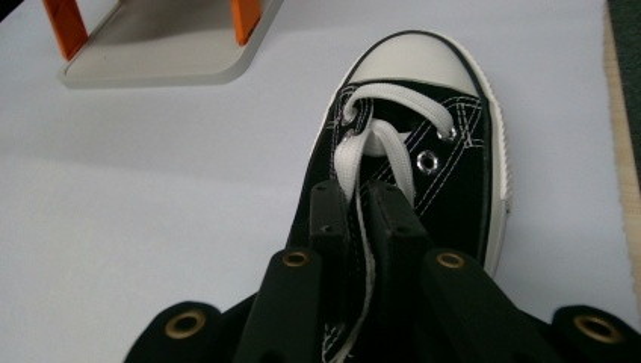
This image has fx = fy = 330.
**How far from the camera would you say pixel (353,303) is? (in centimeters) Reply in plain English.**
8.6 centimetres, roughly.

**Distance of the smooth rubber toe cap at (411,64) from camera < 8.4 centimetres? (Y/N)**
N.

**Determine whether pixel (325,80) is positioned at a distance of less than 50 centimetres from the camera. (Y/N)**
Y.

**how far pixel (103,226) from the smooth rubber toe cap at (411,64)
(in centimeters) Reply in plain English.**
Roughly 22.3 centimetres.

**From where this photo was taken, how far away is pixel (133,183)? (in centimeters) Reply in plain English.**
23.9 centimetres.

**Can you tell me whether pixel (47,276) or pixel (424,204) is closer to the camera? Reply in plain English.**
It's pixel (424,204).

